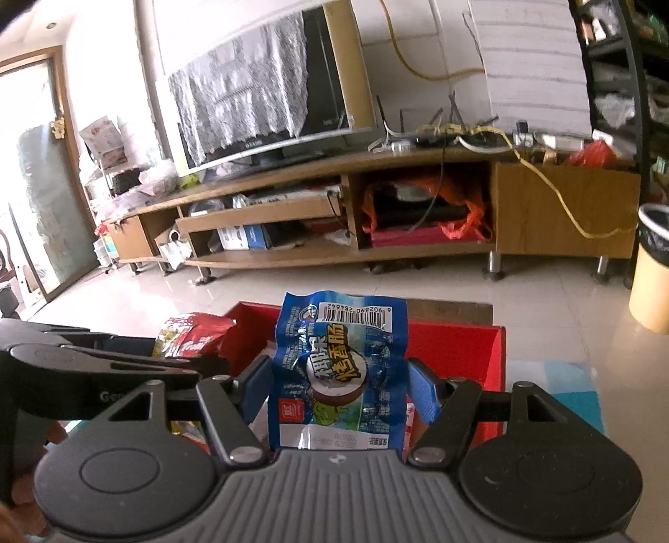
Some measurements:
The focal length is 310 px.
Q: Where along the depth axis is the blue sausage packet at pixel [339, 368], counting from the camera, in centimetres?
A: 13 cm
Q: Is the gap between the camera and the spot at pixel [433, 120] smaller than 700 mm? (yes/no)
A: No
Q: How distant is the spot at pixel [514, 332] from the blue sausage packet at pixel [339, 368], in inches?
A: 27 in
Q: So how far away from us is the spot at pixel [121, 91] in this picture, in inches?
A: 50 in
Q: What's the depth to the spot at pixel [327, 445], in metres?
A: 0.12 m
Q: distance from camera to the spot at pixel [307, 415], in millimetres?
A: 127 mm
